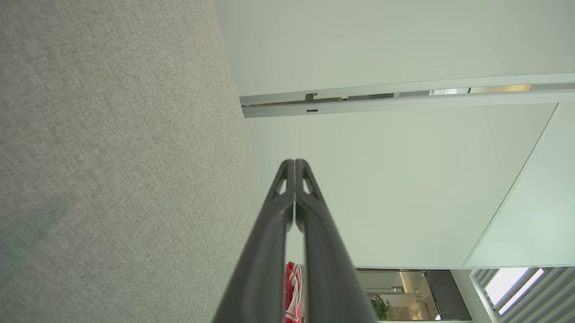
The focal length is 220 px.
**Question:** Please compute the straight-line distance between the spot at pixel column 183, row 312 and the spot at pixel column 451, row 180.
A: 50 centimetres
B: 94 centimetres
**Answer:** B: 94 centimetres

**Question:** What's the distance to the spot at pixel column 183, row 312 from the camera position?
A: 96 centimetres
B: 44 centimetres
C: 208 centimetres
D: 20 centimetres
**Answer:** D: 20 centimetres

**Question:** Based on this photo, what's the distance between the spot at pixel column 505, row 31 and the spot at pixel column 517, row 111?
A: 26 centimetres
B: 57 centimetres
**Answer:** A: 26 centimetres

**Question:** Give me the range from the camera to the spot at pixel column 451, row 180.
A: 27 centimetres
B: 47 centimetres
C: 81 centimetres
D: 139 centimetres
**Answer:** C: 81 centimetres

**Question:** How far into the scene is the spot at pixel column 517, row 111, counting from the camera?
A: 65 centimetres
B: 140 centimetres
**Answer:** A: 65 centimetres

